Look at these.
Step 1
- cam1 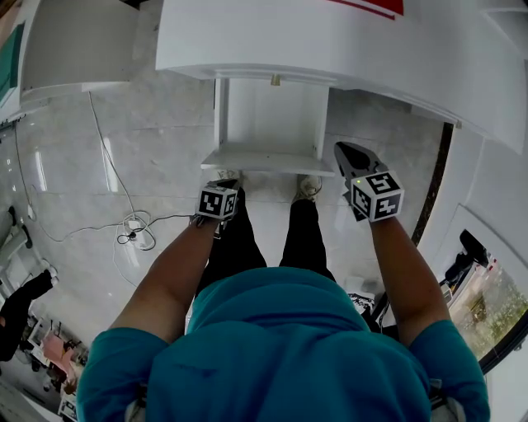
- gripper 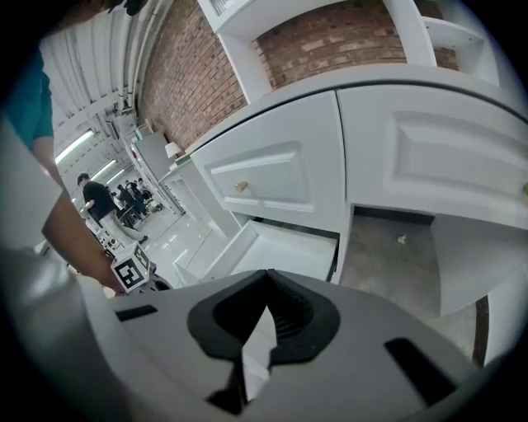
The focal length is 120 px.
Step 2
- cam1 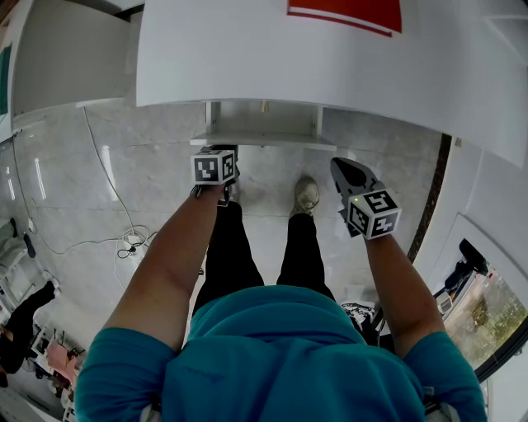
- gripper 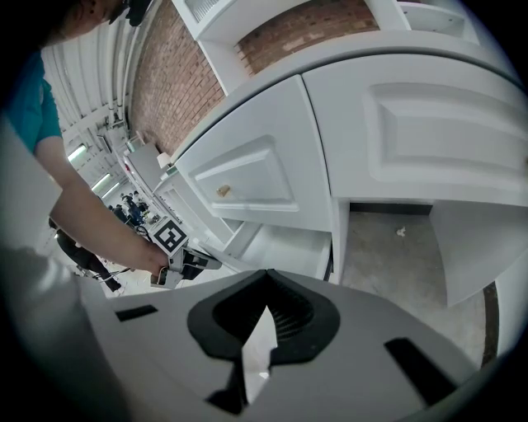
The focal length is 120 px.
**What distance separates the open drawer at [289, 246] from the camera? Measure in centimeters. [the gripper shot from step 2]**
About 43.4 cm

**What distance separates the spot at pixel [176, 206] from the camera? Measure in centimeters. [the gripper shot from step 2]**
About 132.4 cm

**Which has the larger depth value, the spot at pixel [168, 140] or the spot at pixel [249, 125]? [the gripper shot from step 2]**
The spot at pixel [168, 140]

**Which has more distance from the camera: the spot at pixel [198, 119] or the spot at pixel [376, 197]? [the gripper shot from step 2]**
The spot at pixel [198, 119]

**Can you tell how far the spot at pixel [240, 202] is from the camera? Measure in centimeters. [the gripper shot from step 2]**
About 27.9 cm

